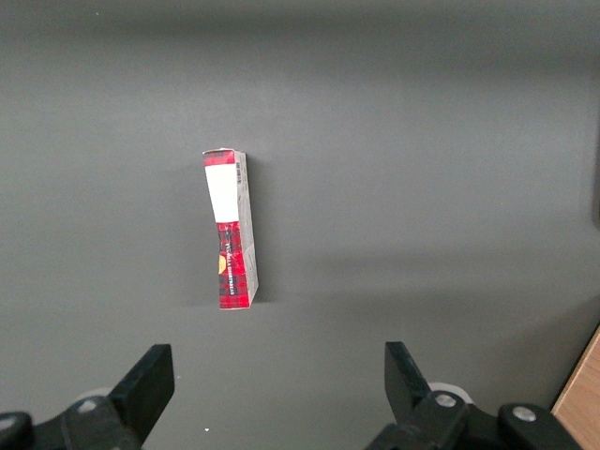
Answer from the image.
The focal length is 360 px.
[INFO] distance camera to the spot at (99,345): 22.8 inches
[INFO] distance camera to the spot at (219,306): 22.4 inches
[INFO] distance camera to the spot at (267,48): 19.5 inches
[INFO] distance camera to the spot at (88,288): 22.0 inches
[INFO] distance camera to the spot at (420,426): 3.4 inches
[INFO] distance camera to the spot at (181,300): 22.2 inches
